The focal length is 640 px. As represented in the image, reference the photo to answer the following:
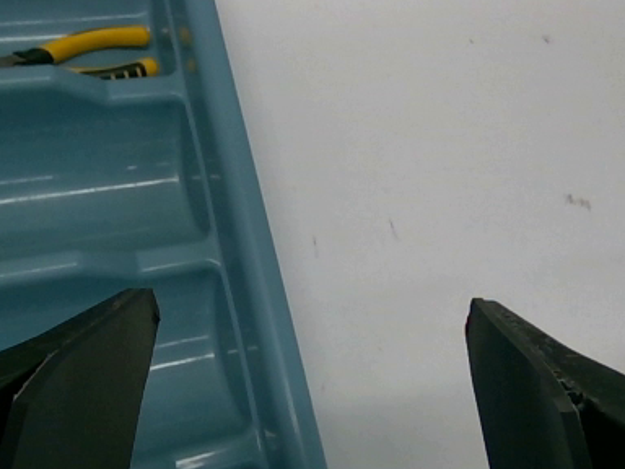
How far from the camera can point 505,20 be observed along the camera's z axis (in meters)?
0.597

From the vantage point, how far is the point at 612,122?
584mm

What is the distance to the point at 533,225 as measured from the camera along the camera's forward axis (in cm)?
52.4

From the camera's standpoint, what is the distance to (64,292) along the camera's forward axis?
36.9cm

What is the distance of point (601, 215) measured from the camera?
1.784 feet

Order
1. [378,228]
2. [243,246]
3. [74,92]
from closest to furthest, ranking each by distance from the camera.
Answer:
[243,246], [74,92], [378,228]

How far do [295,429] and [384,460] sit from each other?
123mm

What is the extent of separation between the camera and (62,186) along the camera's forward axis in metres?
0.429

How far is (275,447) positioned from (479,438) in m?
0.177

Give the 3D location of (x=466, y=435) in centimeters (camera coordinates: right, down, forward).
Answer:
(10.9, 14.3, 44.9)

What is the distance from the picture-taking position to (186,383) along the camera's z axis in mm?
400

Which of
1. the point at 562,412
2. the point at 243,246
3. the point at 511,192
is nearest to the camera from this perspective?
the point at 562,412

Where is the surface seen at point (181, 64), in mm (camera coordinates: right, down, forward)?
(-88, -115, 434)

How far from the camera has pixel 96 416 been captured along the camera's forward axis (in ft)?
0.378

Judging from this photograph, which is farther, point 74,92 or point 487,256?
point 487,256

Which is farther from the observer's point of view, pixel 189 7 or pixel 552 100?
pixel 552 100

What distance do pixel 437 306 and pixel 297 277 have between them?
0.356ft

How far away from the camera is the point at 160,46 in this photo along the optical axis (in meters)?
0.472

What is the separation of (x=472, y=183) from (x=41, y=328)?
1.117ft

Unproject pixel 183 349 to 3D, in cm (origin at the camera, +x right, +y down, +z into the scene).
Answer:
(-8.2, 7.3, 40.8)

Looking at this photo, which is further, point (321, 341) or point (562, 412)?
point (321, 341)

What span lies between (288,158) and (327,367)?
0.161m

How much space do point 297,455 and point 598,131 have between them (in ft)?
1.379
